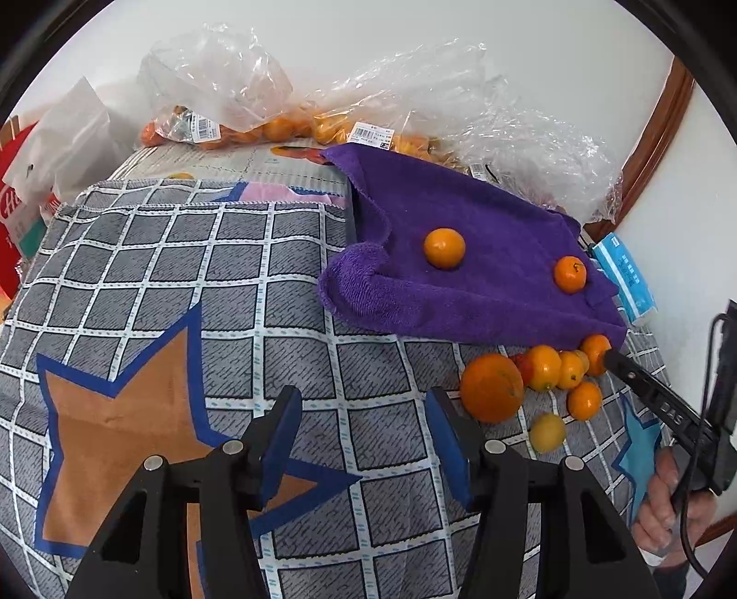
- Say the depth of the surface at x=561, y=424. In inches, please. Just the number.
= 5.6
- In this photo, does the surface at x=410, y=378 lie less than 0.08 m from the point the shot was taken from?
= No
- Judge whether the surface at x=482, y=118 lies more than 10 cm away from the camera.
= Yes
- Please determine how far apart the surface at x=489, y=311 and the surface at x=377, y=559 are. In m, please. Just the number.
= 0.150
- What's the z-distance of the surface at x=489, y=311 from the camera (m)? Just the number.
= 0.164
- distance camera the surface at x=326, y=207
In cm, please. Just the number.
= 22.5
